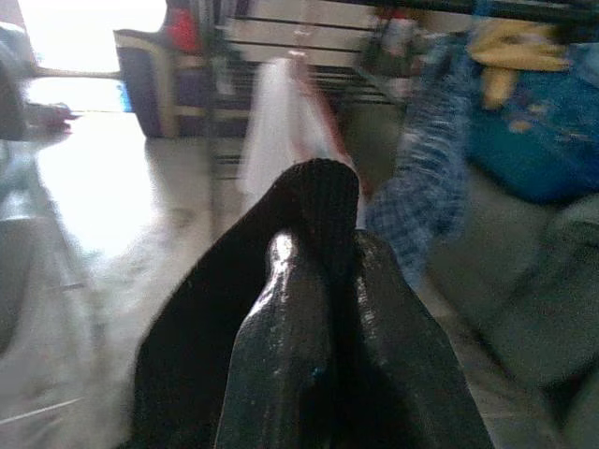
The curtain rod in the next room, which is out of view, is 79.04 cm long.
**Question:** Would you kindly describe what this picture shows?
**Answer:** A dark gripper-like object fills the foreground of a blurry indoor scene, with fabrics hanging from a rack behind it and bright light coming in at the upper left.

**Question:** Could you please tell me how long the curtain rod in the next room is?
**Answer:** 79.04 cm

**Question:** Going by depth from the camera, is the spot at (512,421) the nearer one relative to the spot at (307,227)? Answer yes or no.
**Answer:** no

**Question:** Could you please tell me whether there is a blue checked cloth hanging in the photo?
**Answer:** Yes, there is.

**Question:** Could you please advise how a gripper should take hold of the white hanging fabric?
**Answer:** Pinch a fold gently and avoid tugging.

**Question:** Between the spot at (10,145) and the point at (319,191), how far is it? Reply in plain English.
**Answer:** Looks like 72 cm.

